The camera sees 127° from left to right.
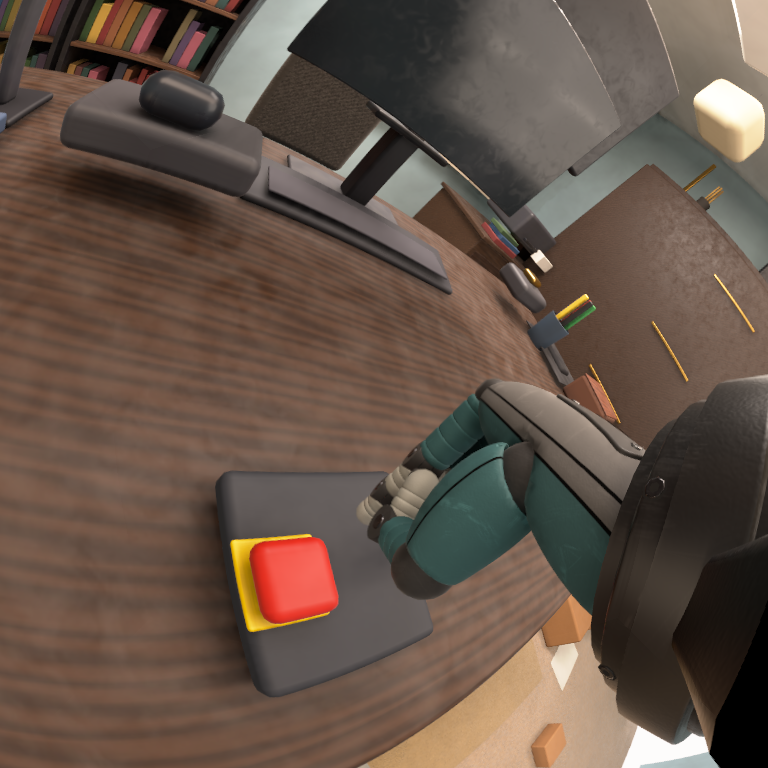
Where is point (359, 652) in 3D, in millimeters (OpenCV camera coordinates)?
(-15, 166, 168)

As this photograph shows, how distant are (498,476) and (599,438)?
2.4 cm

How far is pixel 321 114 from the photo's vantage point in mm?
1048

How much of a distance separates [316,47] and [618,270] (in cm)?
209.7

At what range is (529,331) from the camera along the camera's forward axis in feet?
3.358

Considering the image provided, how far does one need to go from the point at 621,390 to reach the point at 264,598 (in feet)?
6.777

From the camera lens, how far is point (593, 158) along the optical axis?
0.532 m

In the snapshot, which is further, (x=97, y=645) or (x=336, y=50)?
(x=336, y=50)

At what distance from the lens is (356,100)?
1.026m

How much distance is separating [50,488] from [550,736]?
2.147 meters

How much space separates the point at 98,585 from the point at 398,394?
0.345 meters

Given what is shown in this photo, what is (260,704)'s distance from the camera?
0.457 ft

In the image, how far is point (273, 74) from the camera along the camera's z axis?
163.5 cm

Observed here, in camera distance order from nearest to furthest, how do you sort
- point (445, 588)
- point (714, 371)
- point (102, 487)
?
point (445, 588) < point (102, 487) < point (714, 371)

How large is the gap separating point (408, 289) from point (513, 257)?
1.728 m

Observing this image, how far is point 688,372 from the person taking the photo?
1.354 metres

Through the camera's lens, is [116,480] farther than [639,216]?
No

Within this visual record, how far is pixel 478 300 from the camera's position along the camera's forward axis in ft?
2.744

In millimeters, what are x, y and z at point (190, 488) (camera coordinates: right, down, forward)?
(-127, 69, 196)

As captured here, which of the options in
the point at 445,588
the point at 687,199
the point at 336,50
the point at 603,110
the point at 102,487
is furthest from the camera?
the point at 687,199

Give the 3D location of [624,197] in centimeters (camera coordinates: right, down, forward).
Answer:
(158.9, -123.2, 166.5)

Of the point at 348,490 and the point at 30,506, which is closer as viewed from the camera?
the point at 30,506

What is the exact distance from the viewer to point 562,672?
1.346 metres
